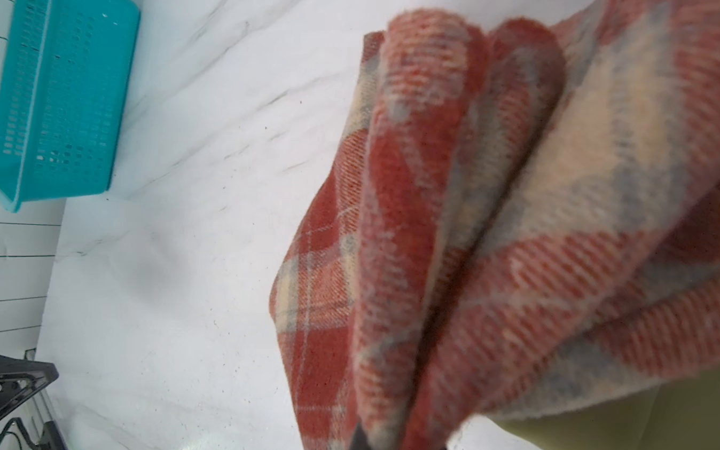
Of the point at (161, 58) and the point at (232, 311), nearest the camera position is the point at (232, 311).
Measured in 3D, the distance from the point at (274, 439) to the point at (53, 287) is 64.7 cm.
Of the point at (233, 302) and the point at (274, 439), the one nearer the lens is the point at (274, 439).
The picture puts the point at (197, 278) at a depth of 41.9 cm.
